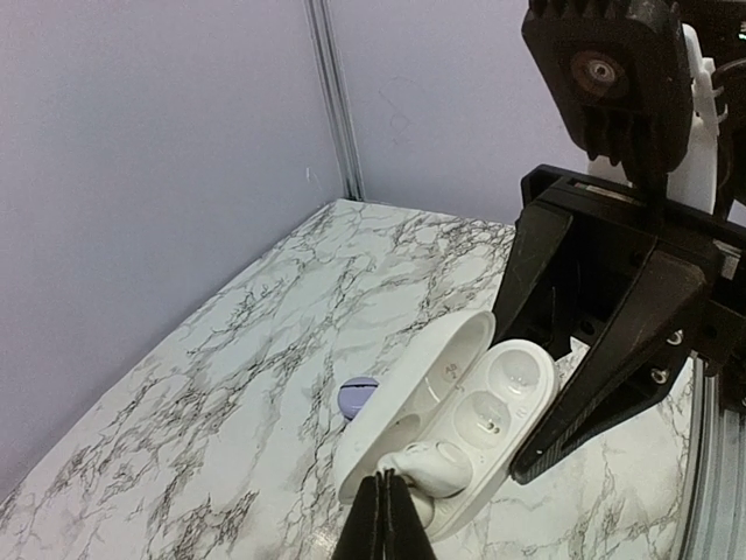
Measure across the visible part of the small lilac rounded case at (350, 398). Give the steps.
True size ≈ 4.6 cm
Endpoints: (341, 411), (366, 377)
Size in pixels = √((366 - 341)² + (411 - 377)²) = 42 px
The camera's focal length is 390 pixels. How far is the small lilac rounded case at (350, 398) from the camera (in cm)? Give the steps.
Depth = focal length × true size / size in pixels = 390 × 4.6 / 42 = 42.7 cm
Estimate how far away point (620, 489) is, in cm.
28.3
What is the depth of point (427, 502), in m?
0.094
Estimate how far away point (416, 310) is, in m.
0.523
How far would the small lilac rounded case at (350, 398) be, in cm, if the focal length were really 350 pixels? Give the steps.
Depth = focal length × true size / size in pixels = 350 × 4.6 / 42 = 38.3 cm
